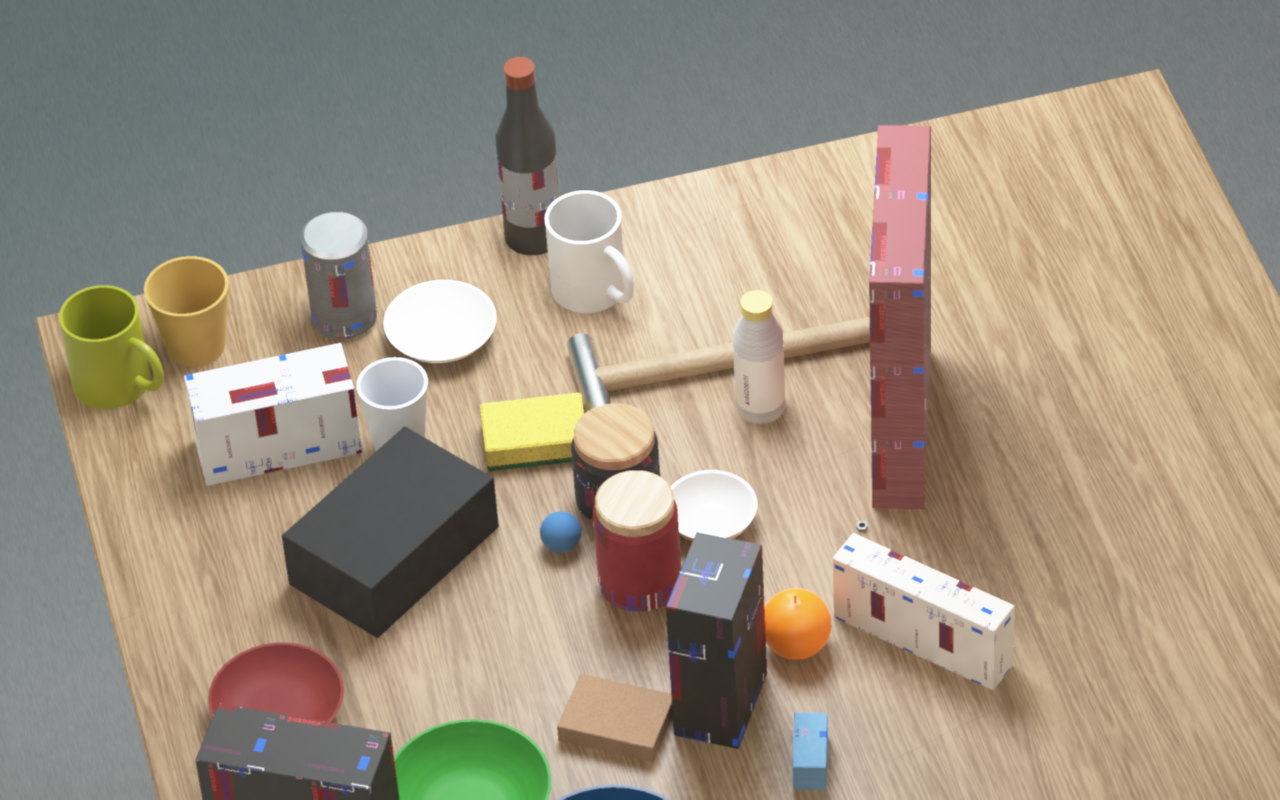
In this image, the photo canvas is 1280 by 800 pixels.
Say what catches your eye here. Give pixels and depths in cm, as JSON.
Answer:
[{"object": "bowl", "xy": [280, 682], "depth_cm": 428.1}]

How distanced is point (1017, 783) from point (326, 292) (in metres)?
0.880

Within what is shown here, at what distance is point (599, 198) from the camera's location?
4.583 meters

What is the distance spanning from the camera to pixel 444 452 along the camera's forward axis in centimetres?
438.2

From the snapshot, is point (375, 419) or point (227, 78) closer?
point (375, 419)

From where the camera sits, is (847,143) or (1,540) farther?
(1,540)

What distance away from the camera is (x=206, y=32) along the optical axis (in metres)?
6.129

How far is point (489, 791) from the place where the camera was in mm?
4180

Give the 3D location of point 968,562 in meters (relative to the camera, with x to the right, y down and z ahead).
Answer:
(0.311, 0.154, 4.350)

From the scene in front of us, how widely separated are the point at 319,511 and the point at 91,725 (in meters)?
1.059

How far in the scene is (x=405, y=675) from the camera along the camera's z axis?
428.6 centimetres

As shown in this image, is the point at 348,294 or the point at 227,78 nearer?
the point at 348,294

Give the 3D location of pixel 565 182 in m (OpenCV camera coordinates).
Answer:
(-0.096, -0.279, 5.897)

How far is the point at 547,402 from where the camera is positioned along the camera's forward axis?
4.477 meters

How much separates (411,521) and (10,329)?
5.118ft

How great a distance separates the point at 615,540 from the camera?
4.254 m

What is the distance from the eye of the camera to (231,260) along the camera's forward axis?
582.6 centimetres

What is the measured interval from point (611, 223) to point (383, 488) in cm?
41.6
